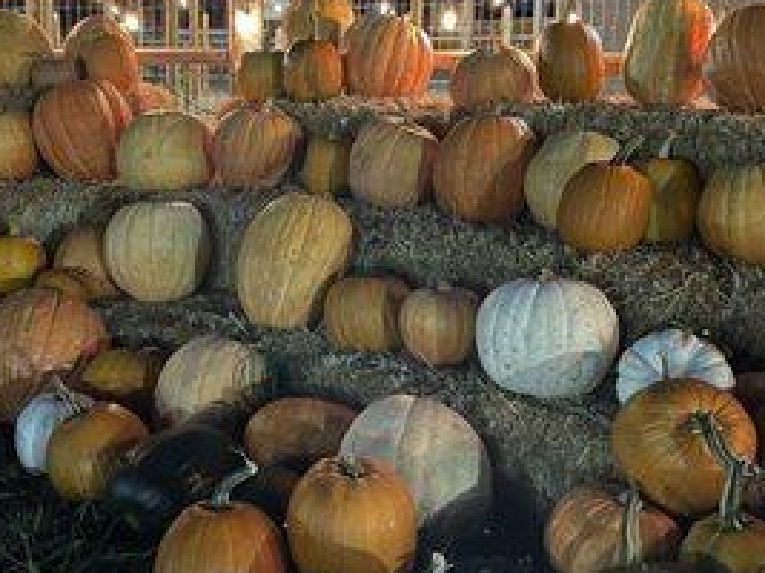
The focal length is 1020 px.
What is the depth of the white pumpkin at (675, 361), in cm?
298.4
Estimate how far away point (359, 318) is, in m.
3.707
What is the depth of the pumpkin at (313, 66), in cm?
469.9
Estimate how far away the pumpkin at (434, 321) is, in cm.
348.6
